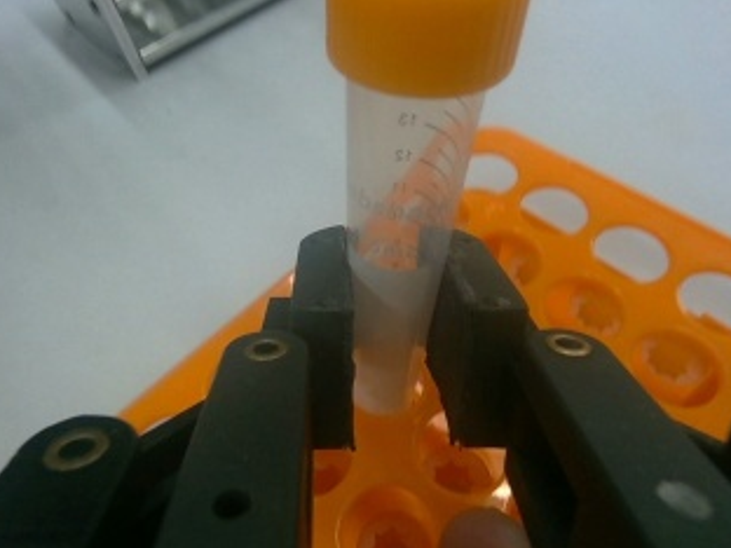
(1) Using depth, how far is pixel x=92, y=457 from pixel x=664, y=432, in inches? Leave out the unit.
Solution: 2.6
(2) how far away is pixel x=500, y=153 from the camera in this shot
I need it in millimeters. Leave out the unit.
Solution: 154
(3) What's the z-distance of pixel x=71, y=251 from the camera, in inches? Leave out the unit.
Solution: 8.2
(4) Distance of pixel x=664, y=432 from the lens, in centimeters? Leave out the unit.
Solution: 5.7
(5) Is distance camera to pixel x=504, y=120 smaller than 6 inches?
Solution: No
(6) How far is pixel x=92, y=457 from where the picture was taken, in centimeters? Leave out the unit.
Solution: 5.8
